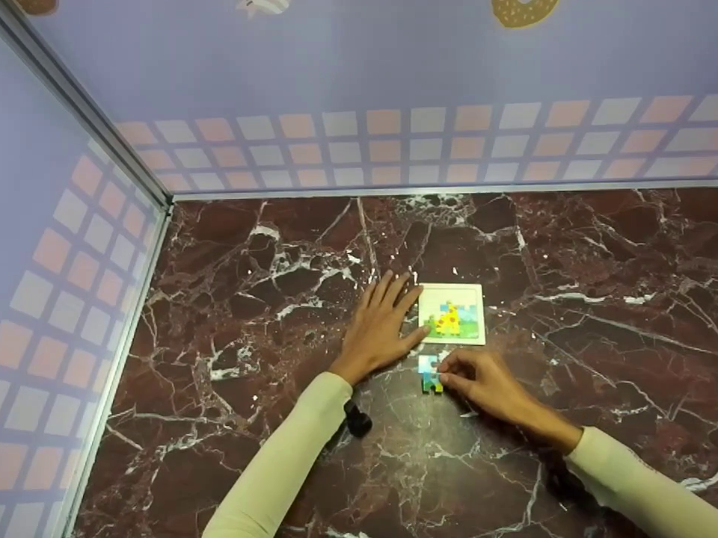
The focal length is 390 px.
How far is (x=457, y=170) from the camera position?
802 mm

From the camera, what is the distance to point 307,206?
32.26 inches

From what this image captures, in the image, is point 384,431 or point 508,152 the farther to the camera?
point 508,152

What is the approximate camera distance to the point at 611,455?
1.506ft

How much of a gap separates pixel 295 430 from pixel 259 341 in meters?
0.205

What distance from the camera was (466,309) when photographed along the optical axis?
0.676 m

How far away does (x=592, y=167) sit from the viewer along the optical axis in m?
0.778

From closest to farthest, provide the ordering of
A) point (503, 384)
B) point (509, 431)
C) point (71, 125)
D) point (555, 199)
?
point (503, 384)
point (509, 431)
point (71, 125)
point (555, 199)

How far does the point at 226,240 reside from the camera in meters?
0.798

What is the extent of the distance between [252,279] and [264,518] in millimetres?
412

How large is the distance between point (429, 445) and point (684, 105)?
2.258 feet

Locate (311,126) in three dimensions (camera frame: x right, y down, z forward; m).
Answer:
(-0.087, -0.259, 0.719)

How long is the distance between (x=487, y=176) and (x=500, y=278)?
23.3 centimetres

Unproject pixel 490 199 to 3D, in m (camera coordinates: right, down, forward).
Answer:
(0.264, -0.140, 0.789)

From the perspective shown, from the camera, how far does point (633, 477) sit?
44.5 cm

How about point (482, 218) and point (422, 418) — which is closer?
point (422, 418)

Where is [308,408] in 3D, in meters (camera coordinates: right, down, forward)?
(-0.071, 0.196, 0.549)

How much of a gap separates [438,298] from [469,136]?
303 millimetres

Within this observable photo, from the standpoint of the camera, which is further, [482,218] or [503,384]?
[482,218]

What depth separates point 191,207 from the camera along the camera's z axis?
849 mm

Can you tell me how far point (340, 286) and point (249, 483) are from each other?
0.355 metres

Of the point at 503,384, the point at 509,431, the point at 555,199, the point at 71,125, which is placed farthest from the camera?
the point at 555,199

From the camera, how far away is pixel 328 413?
21.66 inches
